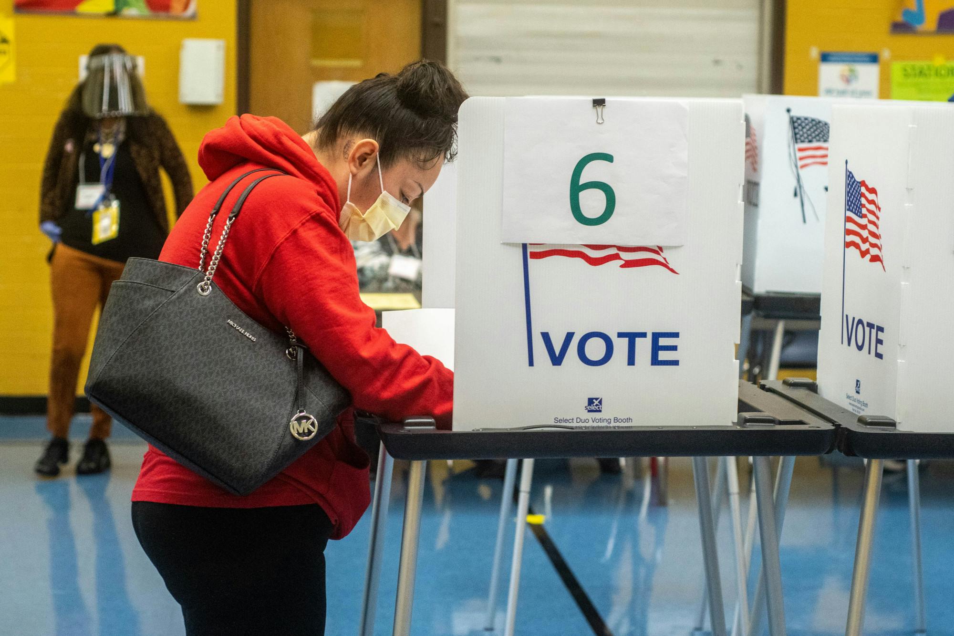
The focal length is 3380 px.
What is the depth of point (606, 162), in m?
5.05
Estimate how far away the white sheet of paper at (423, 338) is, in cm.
552.4
